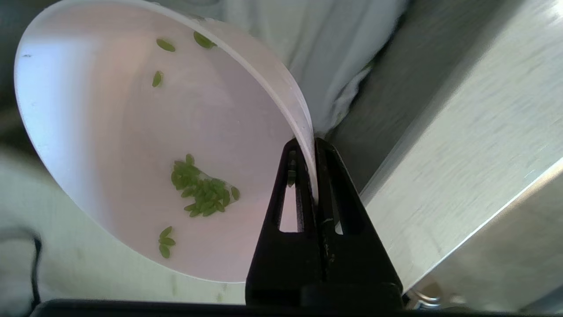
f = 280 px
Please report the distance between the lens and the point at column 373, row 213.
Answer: 26.2 cm
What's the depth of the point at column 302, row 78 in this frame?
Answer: 38.1 cm
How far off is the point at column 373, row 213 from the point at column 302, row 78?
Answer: 20.6 cm
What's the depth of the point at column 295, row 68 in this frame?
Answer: 37.7 cm
